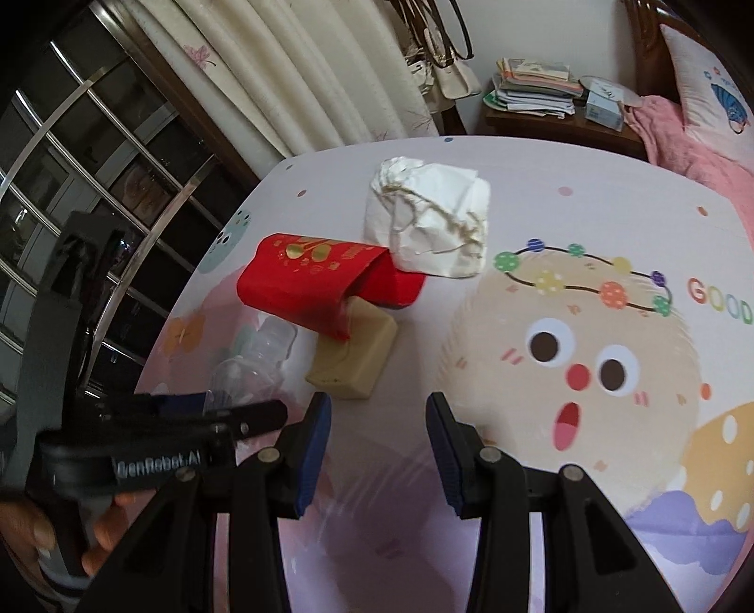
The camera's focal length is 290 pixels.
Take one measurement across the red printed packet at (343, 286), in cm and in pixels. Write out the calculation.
True span ≈ 10.1 cm
Edges: (255, 253), (399, 307)
Span in pixels = √((399 - 255)² + (307 - 253)²) = 154 px
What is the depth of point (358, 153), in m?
0.32
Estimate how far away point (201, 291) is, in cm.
32.0
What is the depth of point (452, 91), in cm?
53.0
